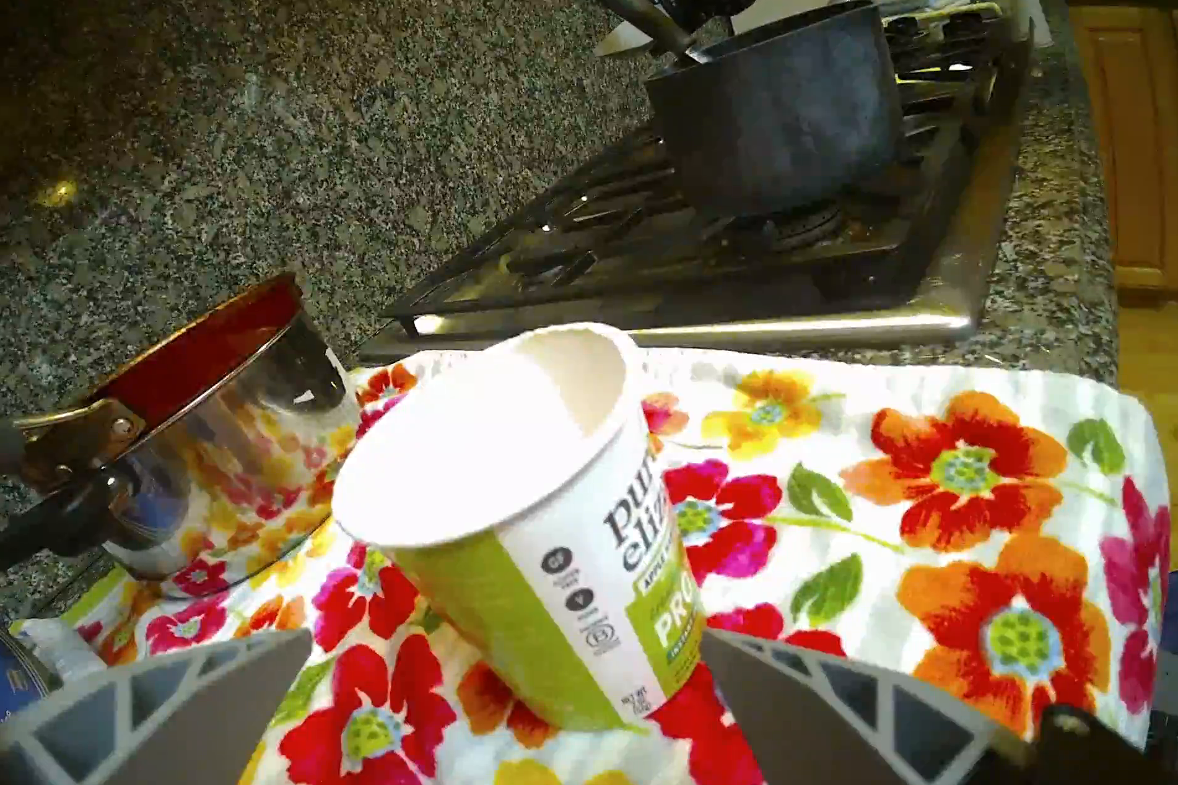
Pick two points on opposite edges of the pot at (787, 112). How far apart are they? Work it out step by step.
Actual size ≈ 13.7 cm
Edges: (668, 153), (895, 79)
Size in pixels = √((895 - 668)² + (153 - 79)²) = 239 px
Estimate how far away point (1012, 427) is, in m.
0.18
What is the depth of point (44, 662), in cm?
32.3
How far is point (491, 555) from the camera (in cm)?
12.4
